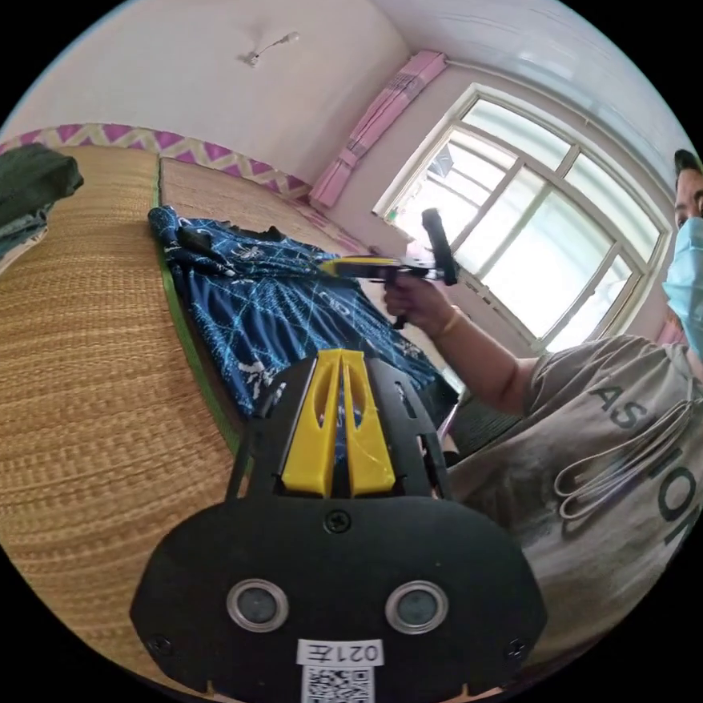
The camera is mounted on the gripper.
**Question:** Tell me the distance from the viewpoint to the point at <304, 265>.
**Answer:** 0.52 meters

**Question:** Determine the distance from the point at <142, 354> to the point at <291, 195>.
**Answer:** 2.28 meters

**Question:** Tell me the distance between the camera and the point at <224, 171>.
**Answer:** 1.26 meters

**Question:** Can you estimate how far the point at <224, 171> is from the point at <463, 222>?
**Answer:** 1.95 meters

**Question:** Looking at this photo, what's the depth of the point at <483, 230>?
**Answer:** 1.41 meters

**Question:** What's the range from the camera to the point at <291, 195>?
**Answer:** 1.84 meters

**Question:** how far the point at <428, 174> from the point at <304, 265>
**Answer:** 1.89 meters

